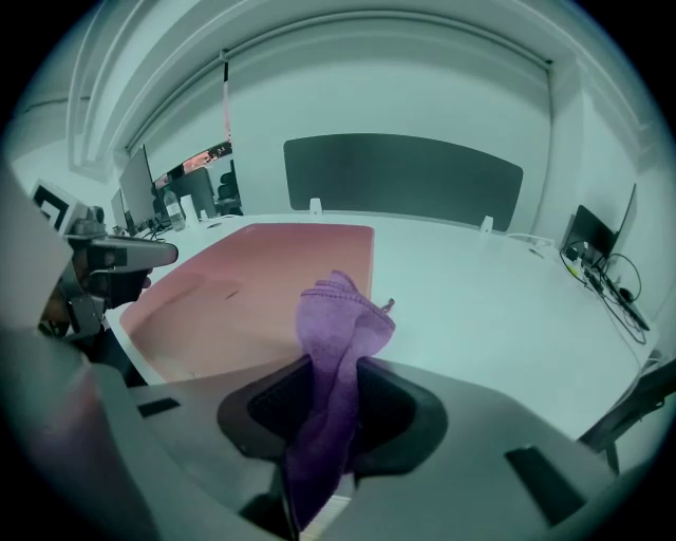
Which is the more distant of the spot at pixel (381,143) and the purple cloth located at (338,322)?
the spot at pixel (381,143)
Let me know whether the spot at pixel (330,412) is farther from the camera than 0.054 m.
yes
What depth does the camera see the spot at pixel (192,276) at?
0.231 m
